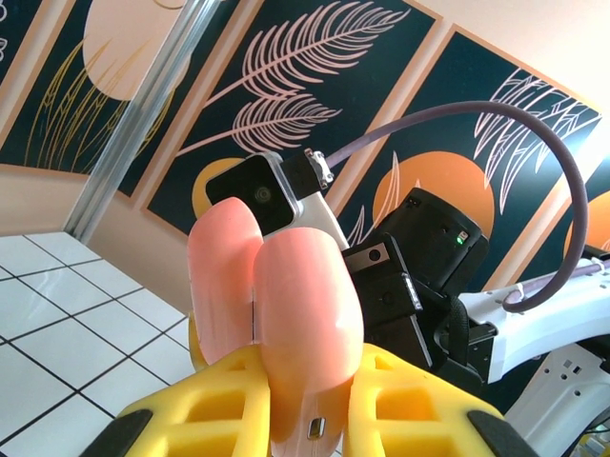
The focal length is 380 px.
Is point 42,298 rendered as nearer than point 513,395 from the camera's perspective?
Yes

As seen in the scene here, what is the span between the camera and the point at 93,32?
580 mm

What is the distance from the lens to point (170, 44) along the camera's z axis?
2.424 ft

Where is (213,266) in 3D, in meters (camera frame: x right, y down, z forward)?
(-0.022, 0.009, 0.091)

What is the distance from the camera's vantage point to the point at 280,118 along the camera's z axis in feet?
2.457

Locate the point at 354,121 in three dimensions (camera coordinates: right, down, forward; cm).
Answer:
(9.9, -21.2, 73.2)

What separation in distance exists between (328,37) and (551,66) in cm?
41.8

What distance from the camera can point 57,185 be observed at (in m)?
0.695

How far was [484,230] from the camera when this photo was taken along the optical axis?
2.363 ft

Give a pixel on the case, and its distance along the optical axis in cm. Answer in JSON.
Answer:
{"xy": [295, 314], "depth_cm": 6.9}

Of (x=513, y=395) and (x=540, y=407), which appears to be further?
(x=513, y=395)

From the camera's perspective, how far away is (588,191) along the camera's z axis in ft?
2.278

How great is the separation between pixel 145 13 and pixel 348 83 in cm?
38.2

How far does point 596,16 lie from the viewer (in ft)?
2.228

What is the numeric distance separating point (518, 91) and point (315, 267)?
78.6cm

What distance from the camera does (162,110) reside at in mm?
776

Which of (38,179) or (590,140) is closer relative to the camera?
(38,179)

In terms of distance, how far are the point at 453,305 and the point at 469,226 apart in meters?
0.061
